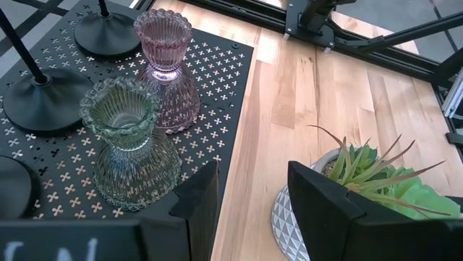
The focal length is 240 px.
L/R offset from the fingertips to the black candlestick near (106, 39): 0.143 metres left
jaw alignment to the plant: 0.132 metres right, then 0.061 metres down
remaining stroke from the fingertips to the plant: 0.086 metres
wrist frame vert delta from the gripper's centerline to the black candlestick near (106, 39): 0.064 metres up
